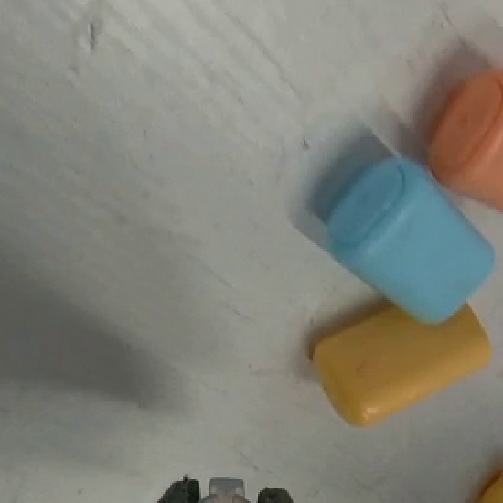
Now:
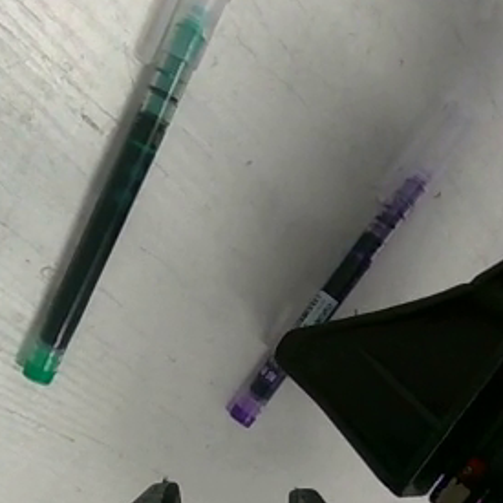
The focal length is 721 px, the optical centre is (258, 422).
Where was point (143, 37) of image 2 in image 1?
out of view
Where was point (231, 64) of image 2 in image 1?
out of view
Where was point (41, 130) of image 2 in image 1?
out of view
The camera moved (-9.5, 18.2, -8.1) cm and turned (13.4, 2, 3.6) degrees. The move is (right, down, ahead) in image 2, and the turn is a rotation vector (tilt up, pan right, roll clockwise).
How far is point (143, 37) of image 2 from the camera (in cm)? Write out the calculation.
In image 1: out of view, so can't triangulate
Depth ≈ 19.6 cm
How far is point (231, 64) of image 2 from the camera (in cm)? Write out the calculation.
In image 1: out of view, so can't triangulate
Depth ≈ 21.2 cm
